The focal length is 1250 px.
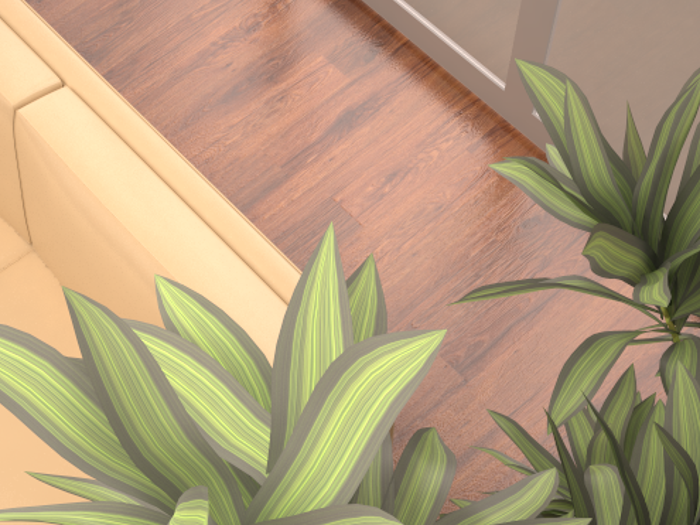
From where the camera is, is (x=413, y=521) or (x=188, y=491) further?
(x=413, y=521)

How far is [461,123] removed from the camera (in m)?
3.47

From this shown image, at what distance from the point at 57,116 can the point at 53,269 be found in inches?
16.2

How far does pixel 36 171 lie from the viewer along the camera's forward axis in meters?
2.48

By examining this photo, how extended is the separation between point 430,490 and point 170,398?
48 centimetres

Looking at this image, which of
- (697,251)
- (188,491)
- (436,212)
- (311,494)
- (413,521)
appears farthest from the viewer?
(436,212)

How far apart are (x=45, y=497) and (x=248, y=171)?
1.21 metres

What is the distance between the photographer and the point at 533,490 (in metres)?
1.25

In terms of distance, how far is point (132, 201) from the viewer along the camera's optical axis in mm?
2345

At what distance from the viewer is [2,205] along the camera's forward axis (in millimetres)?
2764

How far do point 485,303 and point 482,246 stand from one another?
166 millimetres

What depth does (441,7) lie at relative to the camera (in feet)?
11.1

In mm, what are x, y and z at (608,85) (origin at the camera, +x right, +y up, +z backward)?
(599, 408, -3023)

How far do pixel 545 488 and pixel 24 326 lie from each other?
170 centimetres

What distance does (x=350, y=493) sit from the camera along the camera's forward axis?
87 cm

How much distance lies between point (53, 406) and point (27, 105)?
159cm

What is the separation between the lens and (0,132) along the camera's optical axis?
2.54 m

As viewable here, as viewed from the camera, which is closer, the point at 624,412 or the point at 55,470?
the point at 624,412

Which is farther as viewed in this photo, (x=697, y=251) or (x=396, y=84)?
(x=396, y=84)

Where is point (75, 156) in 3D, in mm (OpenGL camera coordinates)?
(-528, 205, -2393)

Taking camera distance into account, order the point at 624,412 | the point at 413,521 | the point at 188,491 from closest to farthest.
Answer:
1. the point at 188,491
2. the point at 413,521
3. the point at 624,412

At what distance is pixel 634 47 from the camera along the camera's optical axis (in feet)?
9.43

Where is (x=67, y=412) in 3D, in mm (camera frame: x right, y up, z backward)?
(-228, -120, -986)
